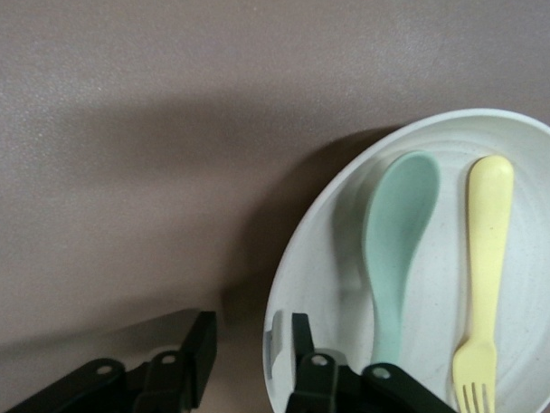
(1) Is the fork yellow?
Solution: Yes, the fork is pale yellow.
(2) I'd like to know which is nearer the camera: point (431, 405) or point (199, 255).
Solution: point (431, 405)
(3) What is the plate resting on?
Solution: A plain greyish-brown surface
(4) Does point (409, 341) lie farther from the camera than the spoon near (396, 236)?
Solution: yes
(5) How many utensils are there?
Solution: There are two utensils.
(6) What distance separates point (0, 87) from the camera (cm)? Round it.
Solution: 12 cm
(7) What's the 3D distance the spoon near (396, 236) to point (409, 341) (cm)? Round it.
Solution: 7 cm
